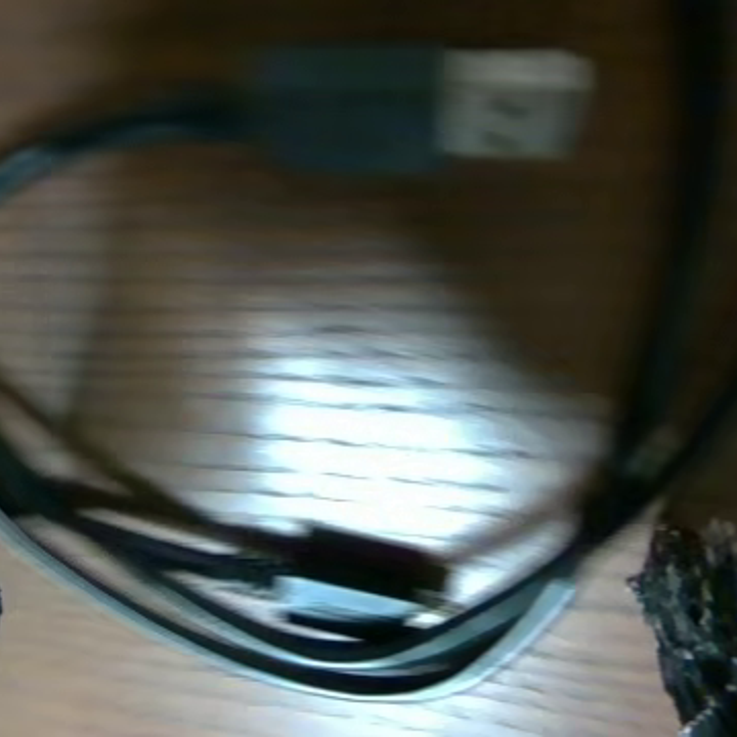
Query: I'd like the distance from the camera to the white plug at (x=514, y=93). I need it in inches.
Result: About 2.9 in from the camera.
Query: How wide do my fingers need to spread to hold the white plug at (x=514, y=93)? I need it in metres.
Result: About 0.011 m across.
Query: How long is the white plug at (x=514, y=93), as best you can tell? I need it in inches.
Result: 0.6 in or so.
